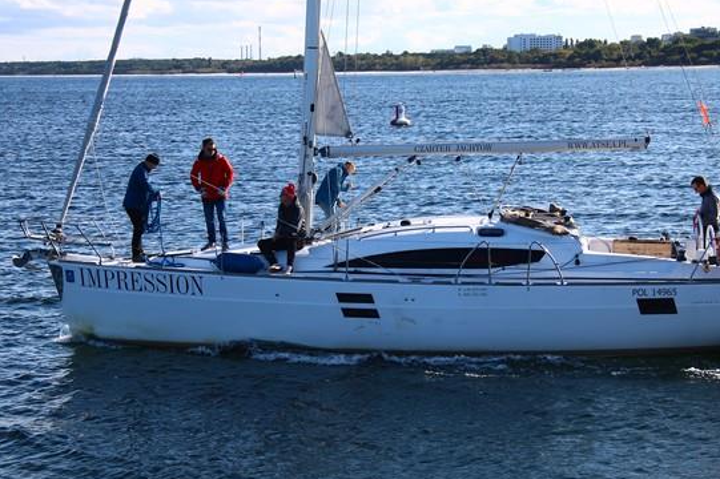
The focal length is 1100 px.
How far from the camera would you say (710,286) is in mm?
19178

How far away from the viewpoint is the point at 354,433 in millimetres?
17024

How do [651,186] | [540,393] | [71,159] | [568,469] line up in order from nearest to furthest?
[568,469] → [540,393] → [651,186] → [71,159]

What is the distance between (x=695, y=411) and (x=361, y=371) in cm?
567

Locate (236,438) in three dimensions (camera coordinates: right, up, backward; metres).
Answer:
(-1.91, -3.07, -16.90)

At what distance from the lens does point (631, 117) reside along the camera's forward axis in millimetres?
80227

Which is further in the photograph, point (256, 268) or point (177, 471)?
point (256, 268)

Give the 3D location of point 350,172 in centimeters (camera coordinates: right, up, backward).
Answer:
(-18, 126, -2063)

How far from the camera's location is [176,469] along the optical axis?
1583 cm

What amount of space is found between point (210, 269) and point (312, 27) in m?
4.83

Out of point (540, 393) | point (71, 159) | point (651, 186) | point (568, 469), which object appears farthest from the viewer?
point (71, 159)

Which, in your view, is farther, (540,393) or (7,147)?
(7,147)

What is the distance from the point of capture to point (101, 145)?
6561cm

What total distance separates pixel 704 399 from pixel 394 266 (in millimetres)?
5766

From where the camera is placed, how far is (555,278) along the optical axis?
19410 mm

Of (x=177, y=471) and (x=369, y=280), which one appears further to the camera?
(x=369, y=280)

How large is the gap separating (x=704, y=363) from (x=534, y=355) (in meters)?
3.07

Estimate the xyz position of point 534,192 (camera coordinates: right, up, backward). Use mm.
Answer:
(6608, 1791, -41700)

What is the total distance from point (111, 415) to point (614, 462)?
8040mm

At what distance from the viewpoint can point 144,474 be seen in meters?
15.7

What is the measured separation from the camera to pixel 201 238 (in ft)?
101

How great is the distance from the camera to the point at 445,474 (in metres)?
15.5

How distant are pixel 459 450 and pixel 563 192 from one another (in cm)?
2532
